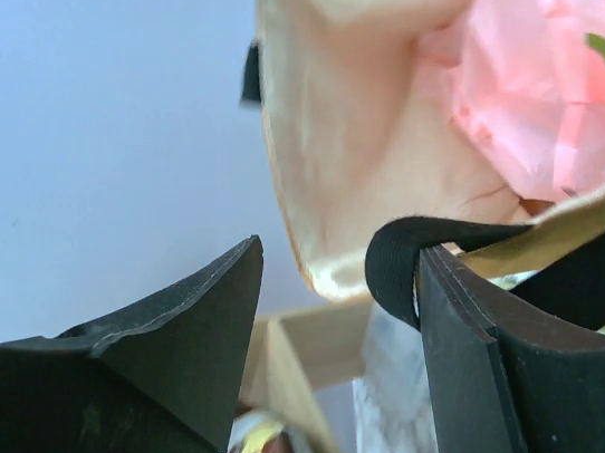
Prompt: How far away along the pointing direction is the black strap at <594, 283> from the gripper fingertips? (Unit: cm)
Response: Ignoring sideways offset, the black strap at <594, 283> is ahead of the fingertips along the gripper's axis by 0.6 centimeters.

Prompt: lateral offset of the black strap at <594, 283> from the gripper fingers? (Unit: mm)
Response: The sideways correction needed to align the end effector with the black strap at <594, 283> is 104 millimeters to the right.

